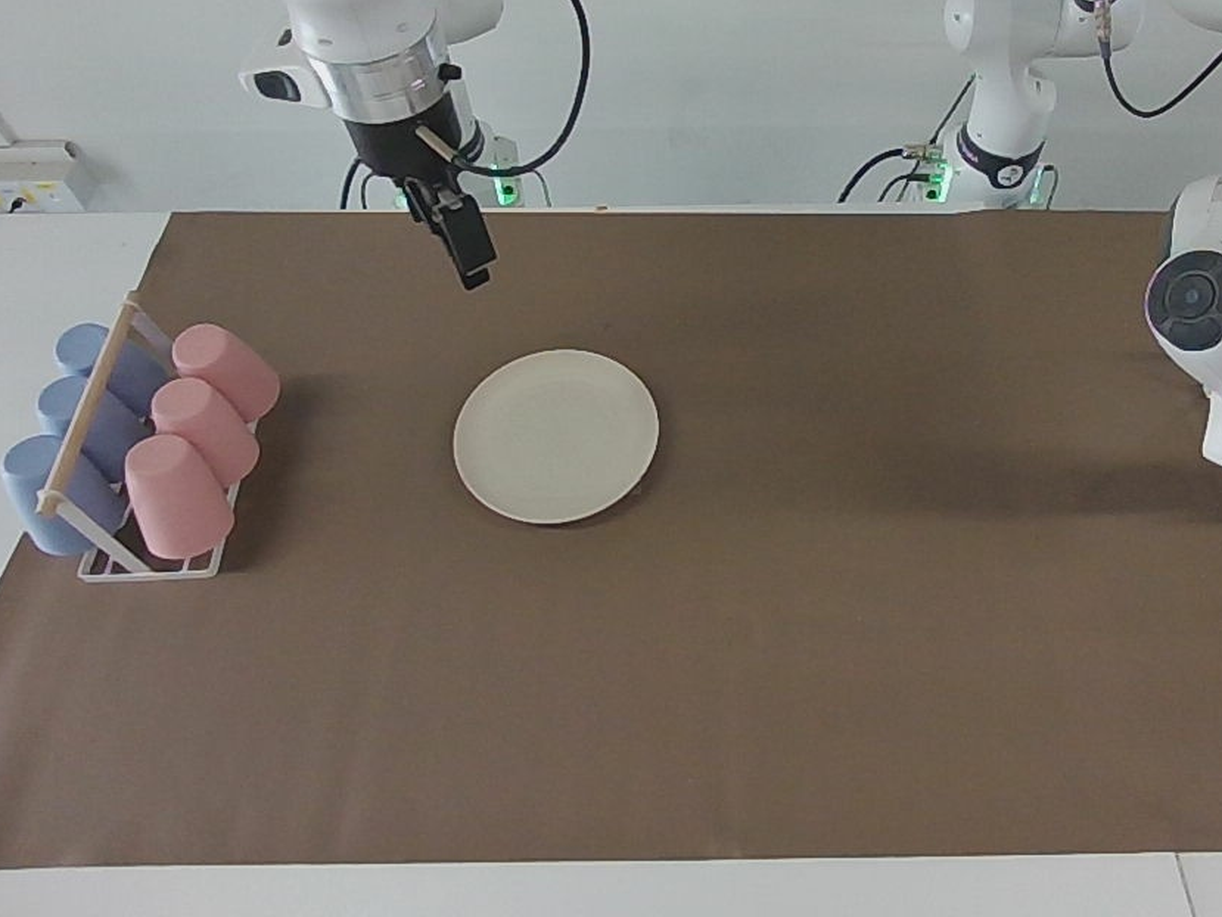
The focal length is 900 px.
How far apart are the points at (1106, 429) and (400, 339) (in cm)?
84.9
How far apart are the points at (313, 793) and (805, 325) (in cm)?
72.3
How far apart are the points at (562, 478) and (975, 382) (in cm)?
50.1
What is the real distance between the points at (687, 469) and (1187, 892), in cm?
60.3
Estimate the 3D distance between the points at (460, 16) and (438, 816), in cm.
88.8
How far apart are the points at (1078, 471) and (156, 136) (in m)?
1.87
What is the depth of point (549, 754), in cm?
83.6
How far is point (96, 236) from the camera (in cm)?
120.1
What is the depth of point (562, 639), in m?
0.90
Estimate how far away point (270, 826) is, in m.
0.79
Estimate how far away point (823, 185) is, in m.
2.03
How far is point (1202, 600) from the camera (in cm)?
92.9
